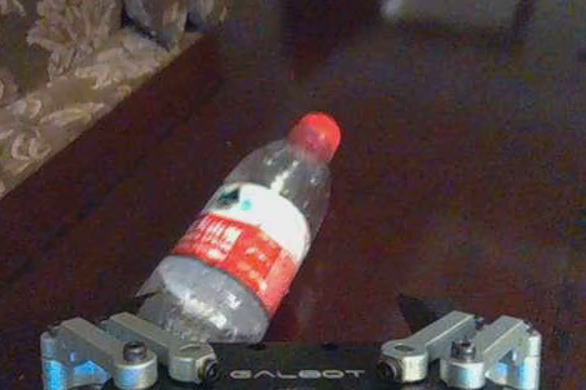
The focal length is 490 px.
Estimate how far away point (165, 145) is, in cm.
40.8
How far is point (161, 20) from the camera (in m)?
1.335
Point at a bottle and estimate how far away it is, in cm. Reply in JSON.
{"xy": [220, 286], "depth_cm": 23.5}
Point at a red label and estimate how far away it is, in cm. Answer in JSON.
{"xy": [231, 245], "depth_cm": 24.4}
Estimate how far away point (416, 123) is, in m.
0.392
